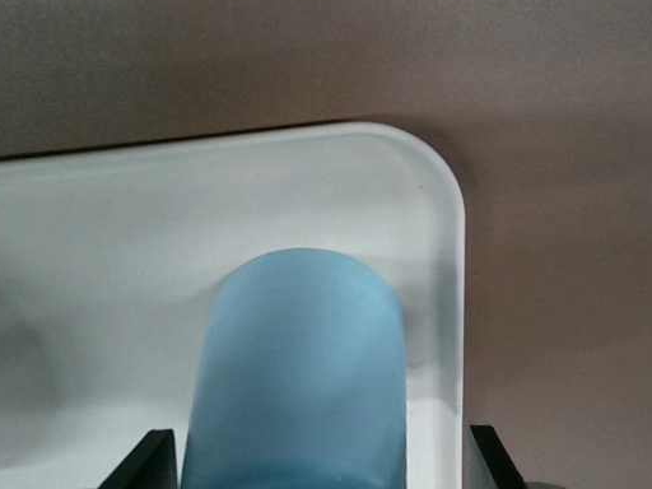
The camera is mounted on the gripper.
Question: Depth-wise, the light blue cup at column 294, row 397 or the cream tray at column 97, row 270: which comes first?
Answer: the light blue cup

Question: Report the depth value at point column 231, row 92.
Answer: 153 mm

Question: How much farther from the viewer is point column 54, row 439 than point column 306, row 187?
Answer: 51 mm

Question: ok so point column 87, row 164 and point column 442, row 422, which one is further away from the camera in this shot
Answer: point column 442, row 422

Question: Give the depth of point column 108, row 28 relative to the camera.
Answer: 145 mm

